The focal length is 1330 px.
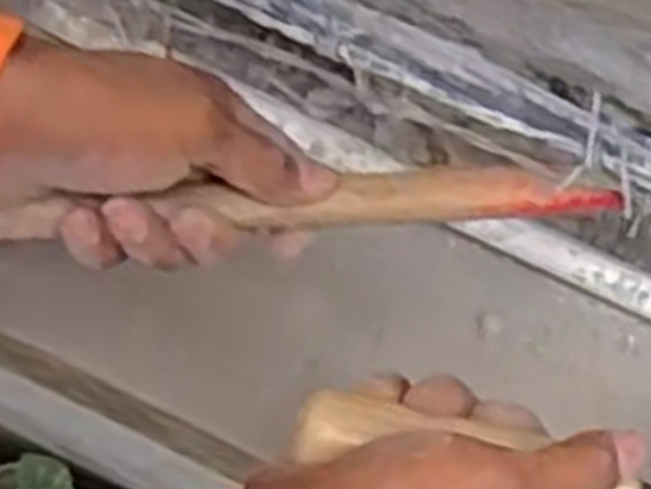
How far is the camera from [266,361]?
64.8 centimetres

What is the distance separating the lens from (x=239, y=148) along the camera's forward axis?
19.38 inches

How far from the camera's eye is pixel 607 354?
0.629 meters

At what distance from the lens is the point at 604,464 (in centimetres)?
43.7

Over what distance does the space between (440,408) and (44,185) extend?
0.154 m

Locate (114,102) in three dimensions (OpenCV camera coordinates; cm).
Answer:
(-6.6, -4.5, 46.2)

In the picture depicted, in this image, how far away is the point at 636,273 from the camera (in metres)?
0.609

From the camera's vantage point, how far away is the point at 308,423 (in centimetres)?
46.0

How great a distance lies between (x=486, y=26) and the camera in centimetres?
55.2

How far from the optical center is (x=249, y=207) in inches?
20.08

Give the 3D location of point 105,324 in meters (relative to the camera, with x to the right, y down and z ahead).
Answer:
(-0.103, 0.039, 0.672)

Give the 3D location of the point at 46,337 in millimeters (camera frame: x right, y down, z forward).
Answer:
(-131, 46, 677)

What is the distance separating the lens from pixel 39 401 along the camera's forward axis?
1613 millimetres
